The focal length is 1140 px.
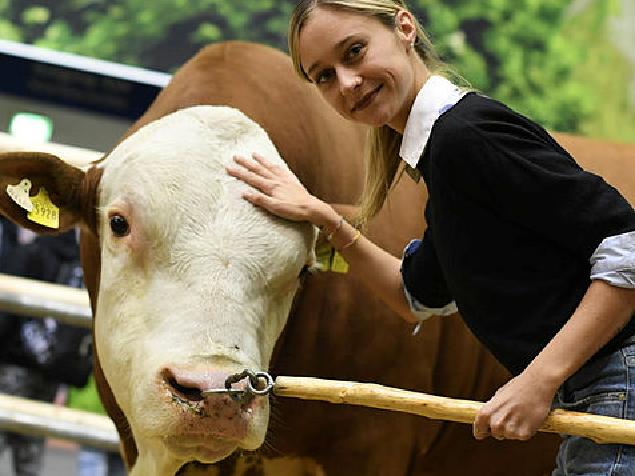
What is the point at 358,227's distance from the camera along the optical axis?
2350 mm

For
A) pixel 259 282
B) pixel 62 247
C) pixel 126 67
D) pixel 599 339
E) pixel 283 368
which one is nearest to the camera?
pixel 599 339

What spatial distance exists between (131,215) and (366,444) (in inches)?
30.1

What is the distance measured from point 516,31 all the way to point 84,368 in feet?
25.1

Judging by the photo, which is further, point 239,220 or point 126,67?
point 126,67

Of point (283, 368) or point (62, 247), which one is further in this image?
point (62, 247)

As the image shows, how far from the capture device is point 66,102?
361 inches

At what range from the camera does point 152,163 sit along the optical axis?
2.29 meters

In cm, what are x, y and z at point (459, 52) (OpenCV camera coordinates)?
(140, -183, 1123)

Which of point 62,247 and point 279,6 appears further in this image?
point 279,6

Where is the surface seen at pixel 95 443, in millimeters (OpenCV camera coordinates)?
(-609, 563, 3126)

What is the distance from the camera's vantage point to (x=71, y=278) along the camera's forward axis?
487 centimetres

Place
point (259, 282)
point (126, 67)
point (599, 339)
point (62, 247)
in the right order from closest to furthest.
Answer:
point (599, 339) < point (259, 282) < point (62, 247) < point (126, 67)

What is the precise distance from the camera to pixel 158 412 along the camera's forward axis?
2.01 meters

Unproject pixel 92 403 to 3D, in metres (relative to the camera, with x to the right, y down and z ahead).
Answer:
(-1.64, 1.20, 8.29)

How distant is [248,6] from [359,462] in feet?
28.5

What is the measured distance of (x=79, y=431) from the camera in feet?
10.2

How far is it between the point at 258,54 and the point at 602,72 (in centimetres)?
913

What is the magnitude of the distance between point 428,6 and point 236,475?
9.12 metres

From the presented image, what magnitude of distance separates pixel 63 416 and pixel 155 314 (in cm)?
113

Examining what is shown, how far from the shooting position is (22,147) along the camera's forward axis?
3.02 meters

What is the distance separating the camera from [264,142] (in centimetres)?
245

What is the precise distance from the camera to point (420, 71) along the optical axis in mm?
2043
